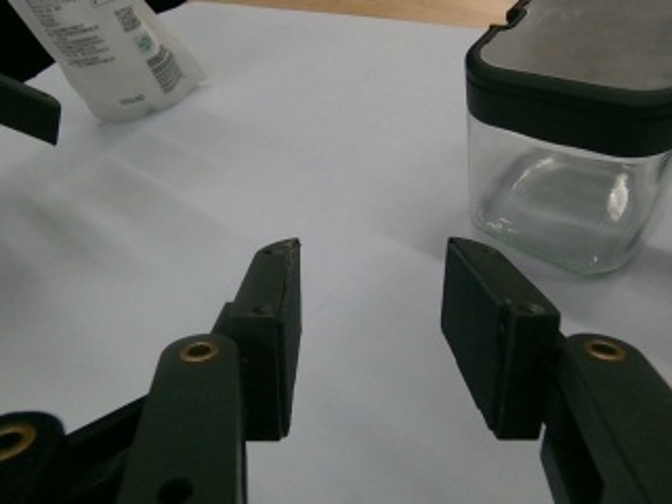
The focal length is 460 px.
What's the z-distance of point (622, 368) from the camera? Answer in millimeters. 66 millimeters
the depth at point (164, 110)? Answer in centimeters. 37.5 centimeters
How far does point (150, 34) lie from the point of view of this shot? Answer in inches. 13.0 inches
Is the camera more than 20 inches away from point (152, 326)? no
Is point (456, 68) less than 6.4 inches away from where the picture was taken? no
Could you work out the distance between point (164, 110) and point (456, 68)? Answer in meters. 0.233 meters
